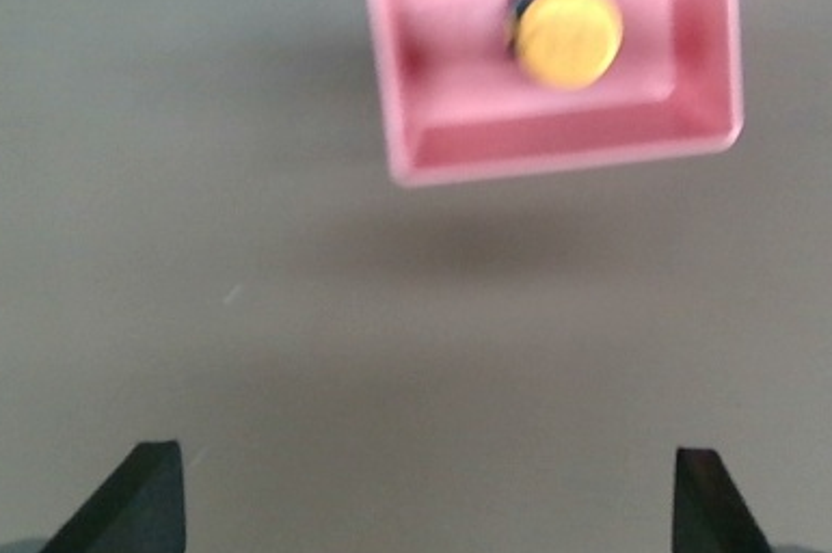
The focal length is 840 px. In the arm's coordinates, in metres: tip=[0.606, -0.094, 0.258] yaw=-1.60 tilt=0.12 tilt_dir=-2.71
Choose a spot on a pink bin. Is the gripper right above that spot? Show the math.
Pink bin: at (424, 87)
Going straight down, the gripper lands at: (437, 172)
Offset right in the picture ≈ -0.005 m
Offset up in the picture ≈ 0.043 m
Picture right, in the arm's axes = (cos(yaw), sin(yaw)) = (cos(-1.60), sin(-1.60)) = (-0.029, -1.000)
Picture up, in the arm's axes = (-sin(yaw), cos(yaw)) = (1.000, -0.029)
Move = offset right * picture right + offset up * picture up = -0.005 * (-0.029, -1.000) + 0.043 * (1.000, -0.029) = (0.043, 0.004) m
New position = tip + move = (0.606, -0.094) + (0.043, 0.004) = (0.649, -0.090) m
Distance to move = sqrt(0.043^2 + 0.004^2) = 0.043 m
Lined up (within 0.02 m)? 0.043 >= 0.02, so no
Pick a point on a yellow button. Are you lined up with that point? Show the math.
Yellow button: at (567, 33)
Going straight down, the gripper lands at: (437, 172)
Offset right in the picture ≈ 0.052 m
Offset up in the picture ≈ 0.073 m
Picture right, in the arm's axes = (cos(yaw), sin(yaw)) = (cos(-1.60), sin(-1.60)) = (-0.029, -1.000)
Picture up, in the arm's axes = (-sin(yaw), cos(yaw)) = (1.000, -0.029)
Move = offset right * picture right + offset up * picture up = 0.052 * (-0.029, -1.000) + 0.073 * (1.000, -0.029) = (0.071, -0.054) m
New position = tip + move = (0.606, -0.094) + (0.071, -0.054) = (0.677, -0.148) m
Distance to move = sqrt(0.071^2 + (-0.054)^2) = 0.089 m
Lined up (within 0.02 m)? 0.089 >= 0.02, so no
